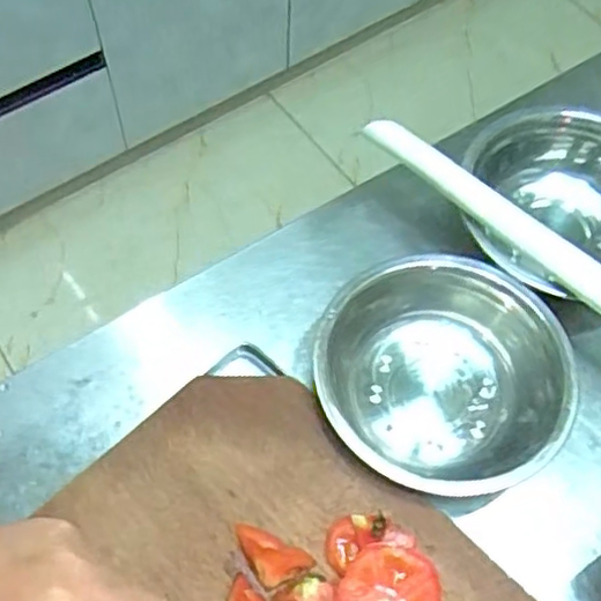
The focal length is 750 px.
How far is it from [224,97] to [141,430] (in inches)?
49.60

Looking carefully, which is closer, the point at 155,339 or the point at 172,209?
the point at 155,339

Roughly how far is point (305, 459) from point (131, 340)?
6.76 inches

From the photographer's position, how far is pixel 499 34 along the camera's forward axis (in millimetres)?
1885

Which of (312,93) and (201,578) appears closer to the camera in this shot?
(201,578)

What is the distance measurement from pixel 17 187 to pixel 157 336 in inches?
37.71

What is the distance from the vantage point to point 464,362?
57.3cm

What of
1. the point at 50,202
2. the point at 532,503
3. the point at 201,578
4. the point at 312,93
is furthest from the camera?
the point at 312,93

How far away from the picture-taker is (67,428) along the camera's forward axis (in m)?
0.54

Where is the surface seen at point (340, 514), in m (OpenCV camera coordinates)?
(0.026, 0.139, 0.483)

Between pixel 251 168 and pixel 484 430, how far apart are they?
1213 mm

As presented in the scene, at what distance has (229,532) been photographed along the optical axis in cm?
47.6

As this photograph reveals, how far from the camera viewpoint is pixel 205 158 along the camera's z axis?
1640 millimetres

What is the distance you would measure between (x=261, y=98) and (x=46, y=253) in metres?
0.57

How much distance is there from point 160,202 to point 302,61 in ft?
1.46

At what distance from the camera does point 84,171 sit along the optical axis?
1.52 m

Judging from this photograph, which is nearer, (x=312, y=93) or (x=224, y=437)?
(x=224, y=437)

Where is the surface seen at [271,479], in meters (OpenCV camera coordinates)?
(-0.020, 0.119, 0.495)

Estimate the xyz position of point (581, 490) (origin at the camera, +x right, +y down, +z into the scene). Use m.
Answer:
(0.197, 0.134, 0.532)

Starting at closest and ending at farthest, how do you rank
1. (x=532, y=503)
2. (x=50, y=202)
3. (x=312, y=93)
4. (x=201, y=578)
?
(x=201, y=578) < (x=532, y=503) < (x=50, y=202) < (x=312, y=93)

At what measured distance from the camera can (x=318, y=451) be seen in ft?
1.65

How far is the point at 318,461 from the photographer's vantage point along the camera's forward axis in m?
0.50

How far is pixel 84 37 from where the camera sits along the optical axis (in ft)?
4.30
